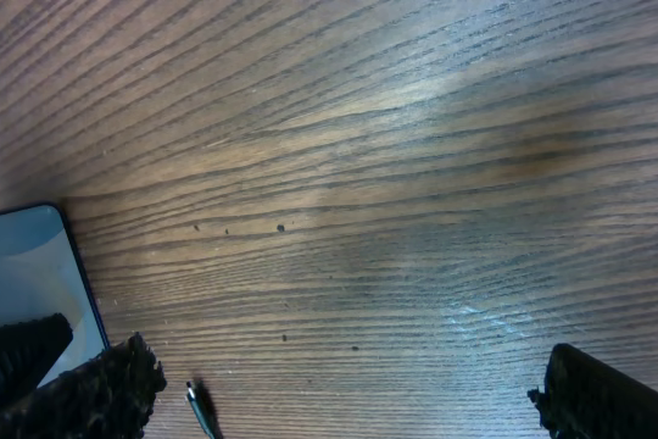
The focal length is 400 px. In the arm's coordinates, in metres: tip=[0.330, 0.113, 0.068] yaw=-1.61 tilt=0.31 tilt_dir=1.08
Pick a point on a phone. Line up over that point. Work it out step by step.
Phone: at (27, 273)
Where the gripper would land: (407, 250)
Gap right in the image ~ -0.193 m
Gap up in the image ~ -0.027 m
Image right, in the arm's axes = (cos(yaw), sin(yaw)) = (cos(-1.61), sin(-1.61)) = (-0.039, -0.999)
Image up, in the arm's axes = (-sin(yaw), cos(yaw)) = (0.999, -0.039)
Move = gap right * image right + gap up * image up = -0.193 * (-0.039, -0.999) + (-0.027) * (0.999, -0.039) = (-0.019, 0.194) m
Target = tip + move = (0.330, 0.113) + (-0.019, 0.194) = (0.311, 0.307) m
Length of the move = sqrt((-0.019)**2 + 0.194**2) = 0.195 m
Lined up to begin with (within 0.02 m)? 0.195 >= 0.02, so no
